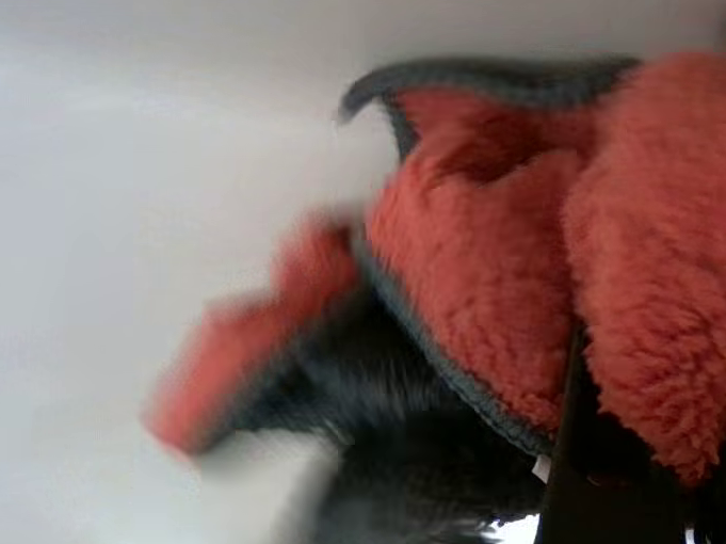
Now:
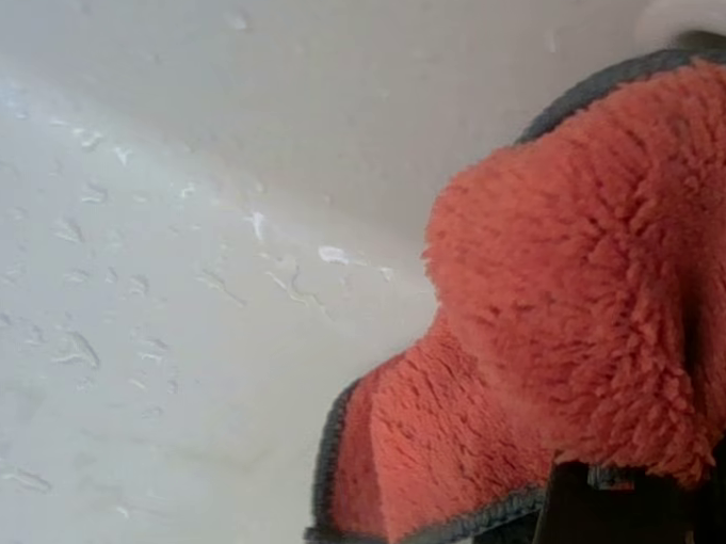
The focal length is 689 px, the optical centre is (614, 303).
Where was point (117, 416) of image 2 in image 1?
out of view
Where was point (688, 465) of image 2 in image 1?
on the gripper
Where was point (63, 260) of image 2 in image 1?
out of view
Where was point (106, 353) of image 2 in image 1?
out of view
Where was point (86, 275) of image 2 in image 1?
out of view
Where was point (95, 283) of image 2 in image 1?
out of view
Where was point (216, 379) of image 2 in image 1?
out of view
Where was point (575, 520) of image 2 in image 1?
on the gripper
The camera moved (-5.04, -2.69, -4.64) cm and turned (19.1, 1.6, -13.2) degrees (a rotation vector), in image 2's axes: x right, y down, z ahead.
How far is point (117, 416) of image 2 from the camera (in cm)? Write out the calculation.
In image 1: out of view, so can't triangulate
Estimated depth ≈ 17.6 cm
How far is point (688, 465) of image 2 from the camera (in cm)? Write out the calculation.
In image 1: it moves with the camera, so can't triangulate
Estimated depth ≈ 8.9 cm
